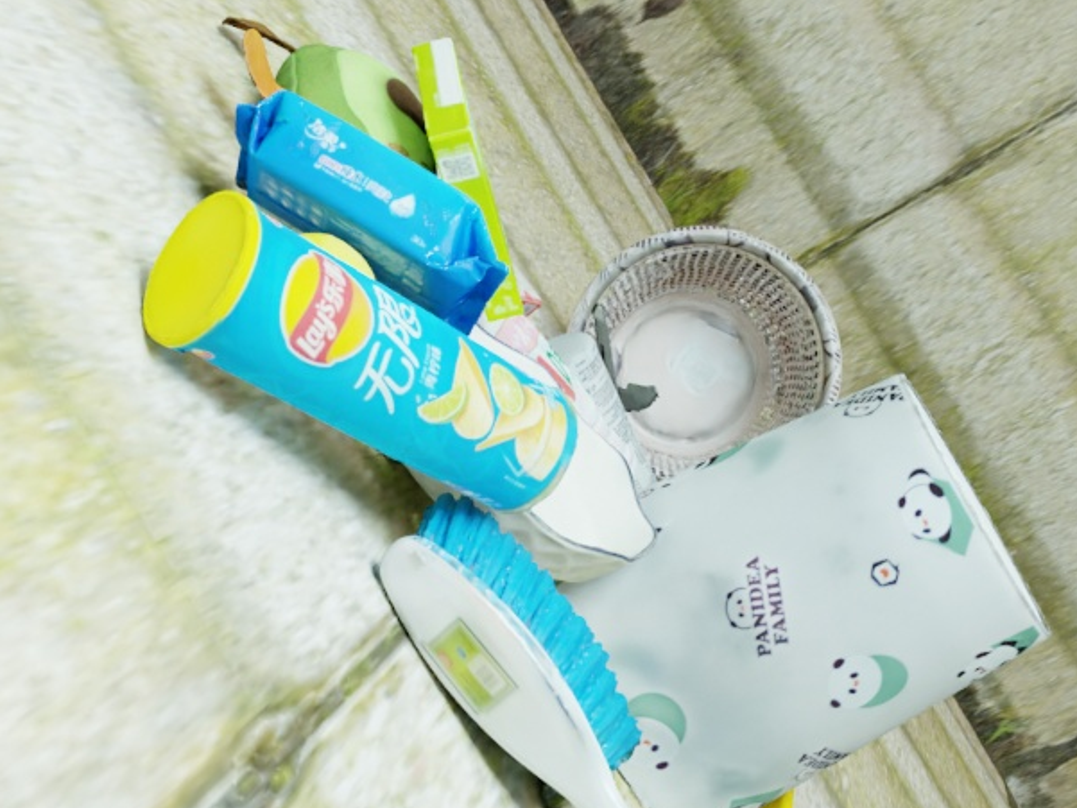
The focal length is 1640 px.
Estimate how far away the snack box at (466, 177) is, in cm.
97.5
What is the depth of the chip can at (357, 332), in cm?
75.2
